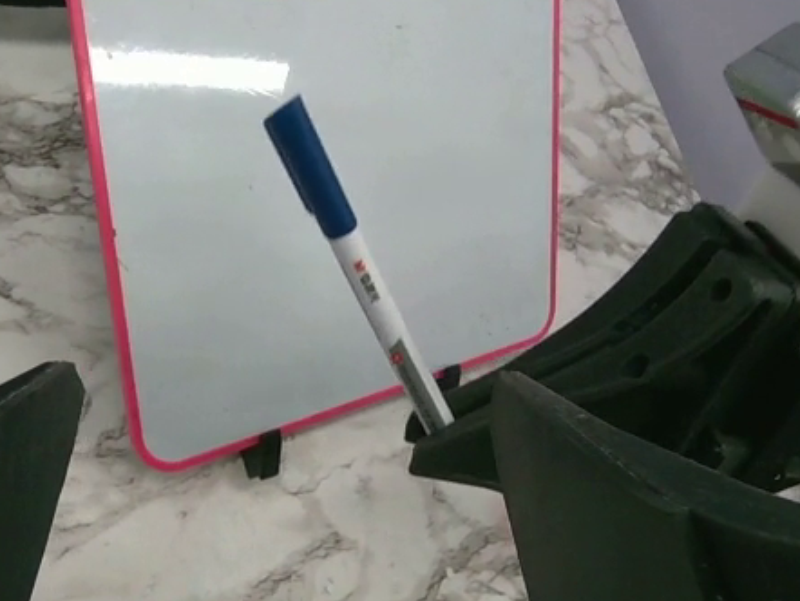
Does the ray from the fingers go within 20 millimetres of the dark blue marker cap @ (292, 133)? yes
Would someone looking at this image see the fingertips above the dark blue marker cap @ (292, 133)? no
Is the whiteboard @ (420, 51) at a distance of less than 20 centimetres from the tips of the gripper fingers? no
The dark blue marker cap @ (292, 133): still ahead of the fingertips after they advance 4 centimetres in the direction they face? yes
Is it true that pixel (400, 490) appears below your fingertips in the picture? yes
